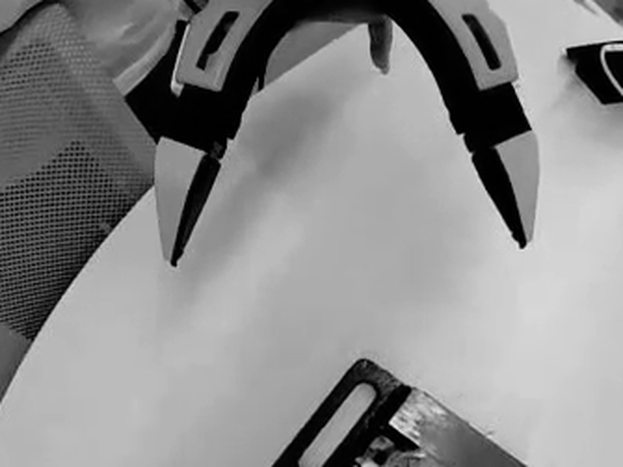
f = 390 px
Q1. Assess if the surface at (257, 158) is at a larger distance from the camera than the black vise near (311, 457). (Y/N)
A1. Y

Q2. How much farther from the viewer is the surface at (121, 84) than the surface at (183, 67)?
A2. It's 116 mm farther away.

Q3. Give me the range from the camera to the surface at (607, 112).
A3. Maybe 274 mm.

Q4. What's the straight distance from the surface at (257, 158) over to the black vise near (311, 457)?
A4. Around 189 mm, point to point.

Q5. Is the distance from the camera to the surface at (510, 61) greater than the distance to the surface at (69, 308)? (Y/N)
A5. N

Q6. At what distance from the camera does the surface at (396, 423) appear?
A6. It's 145 mm away.

